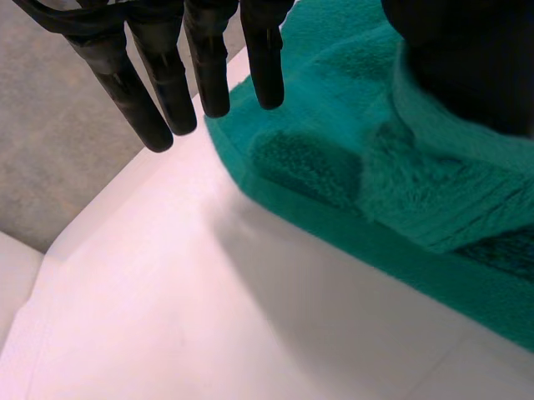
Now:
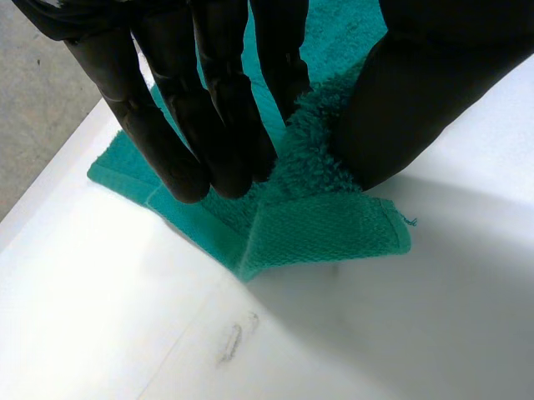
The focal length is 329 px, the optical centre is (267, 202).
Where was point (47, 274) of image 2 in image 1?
[118, 295]
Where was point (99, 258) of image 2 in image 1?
[178, 303]
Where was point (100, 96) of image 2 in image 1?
[195, 92]
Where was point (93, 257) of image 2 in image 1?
[171, 298]
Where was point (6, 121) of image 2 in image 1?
[105, 109]
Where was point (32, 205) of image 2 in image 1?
[115, 199]
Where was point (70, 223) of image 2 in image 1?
[150, 238]
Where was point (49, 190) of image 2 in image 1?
[133, 187]
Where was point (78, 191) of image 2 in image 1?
[162, 199]
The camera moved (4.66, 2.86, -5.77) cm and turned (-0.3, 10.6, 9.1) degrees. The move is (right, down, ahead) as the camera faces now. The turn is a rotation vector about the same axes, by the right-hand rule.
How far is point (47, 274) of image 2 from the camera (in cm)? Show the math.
In image 1: (118, 295)
Lens distortion: small
Corrected for the turn = (118, 295) rotated by (0.3, -10.6, -9.1) degrees = (57, 333)
Shift in y = 333 - 274 = 59 px
Pixels from centre = 333 - 202 = 131 px
Depth = (focal length × move down - pixels from centre × move ahead) / shift = (329 × 2.86 - 131 × (-5.77)) / 59 = (940.94 - (-755.87)) / 59 = 1696.81 / 59 = 28.8 cm
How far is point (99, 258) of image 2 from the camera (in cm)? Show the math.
In image 1: (178, 303)
Lens distortion: small
Corrected for the turn = (178, 303) rotated by (0.3, -10.6, -9.1) degrees = (128, 326)
Shift in y = 326 - 258 = 68 px
Pixels from centre = 326 - 202 = 124 px
Depth = (focal length × move down - pixels from centre × move ahead) / shift = (329 × 2.86 - 124 × (-5.77)) / 68 = (940.94 - (-715.48)) / 68 = 1656.42 / 68 = 24.4 cm
